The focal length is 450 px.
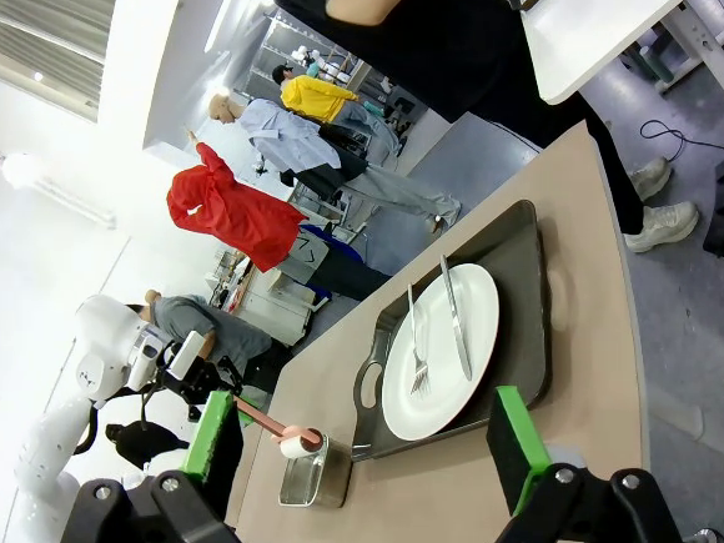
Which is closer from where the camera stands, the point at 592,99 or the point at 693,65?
the point at 693,65

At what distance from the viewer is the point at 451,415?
505 millimetres

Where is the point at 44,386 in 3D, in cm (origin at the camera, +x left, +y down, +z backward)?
(323.4, 114.7, -369.6)

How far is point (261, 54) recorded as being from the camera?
520.4 cm

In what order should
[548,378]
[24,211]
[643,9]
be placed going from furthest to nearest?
[24,211]
[643,9]
[548,378]

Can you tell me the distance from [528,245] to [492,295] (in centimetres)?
8.0

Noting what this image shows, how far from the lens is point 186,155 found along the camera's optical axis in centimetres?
445.8

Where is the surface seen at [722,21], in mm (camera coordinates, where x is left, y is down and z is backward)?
(-1480, -1047, -1223)

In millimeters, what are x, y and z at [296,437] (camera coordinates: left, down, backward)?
(110, 276, -716)

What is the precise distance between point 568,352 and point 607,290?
0.07 m

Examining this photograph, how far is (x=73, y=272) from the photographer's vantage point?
14.310 feet

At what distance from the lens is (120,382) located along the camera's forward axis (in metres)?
0.68

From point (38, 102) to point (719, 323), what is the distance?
5.66 m

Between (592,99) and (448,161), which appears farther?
(448,161)

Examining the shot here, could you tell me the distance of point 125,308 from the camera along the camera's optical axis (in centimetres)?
70.3

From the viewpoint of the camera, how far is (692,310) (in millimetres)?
1085

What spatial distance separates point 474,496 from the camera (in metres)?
0.43

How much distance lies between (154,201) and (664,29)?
4.92 meters

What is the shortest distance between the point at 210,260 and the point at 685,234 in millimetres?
5181

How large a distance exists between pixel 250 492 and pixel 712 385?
4.270 ft

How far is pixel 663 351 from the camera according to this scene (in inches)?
44.31

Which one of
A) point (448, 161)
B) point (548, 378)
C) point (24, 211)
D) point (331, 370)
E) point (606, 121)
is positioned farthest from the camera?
point (24, 211)

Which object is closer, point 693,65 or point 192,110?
point 693,65
